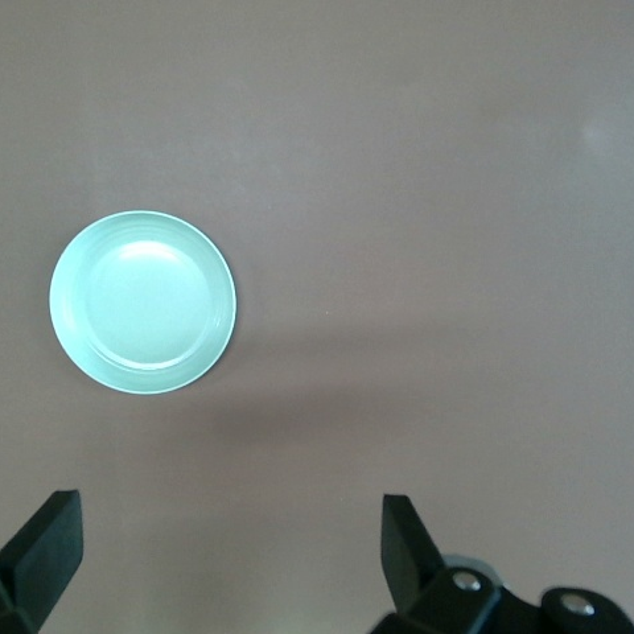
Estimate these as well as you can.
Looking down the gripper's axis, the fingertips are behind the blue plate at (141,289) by 41.0 centimetres.
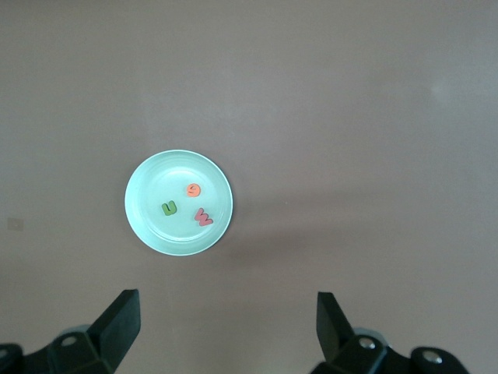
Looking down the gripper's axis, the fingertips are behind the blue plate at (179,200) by 41.3 centimetres.
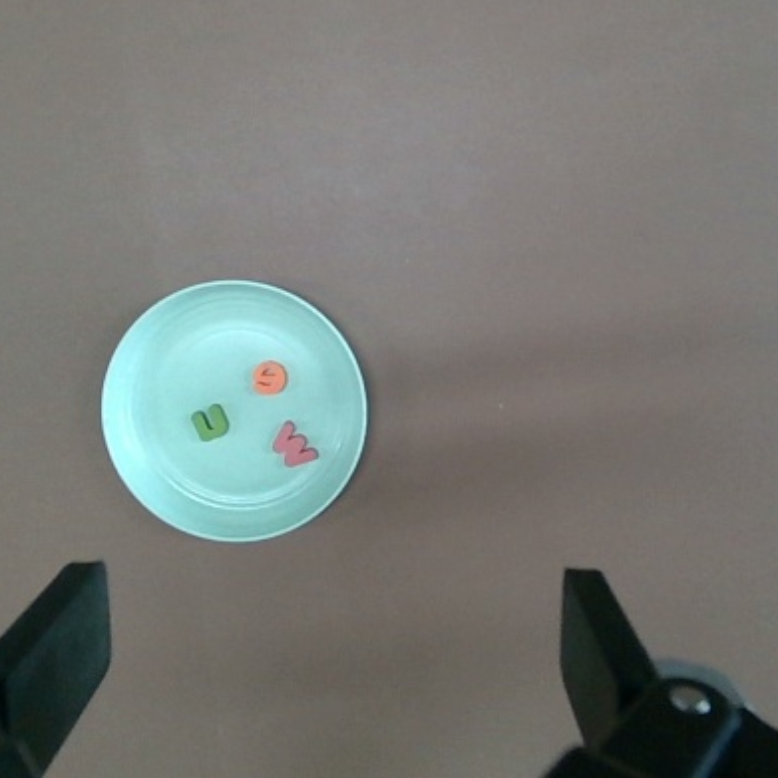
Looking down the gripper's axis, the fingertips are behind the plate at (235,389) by 42.6 centimetres.
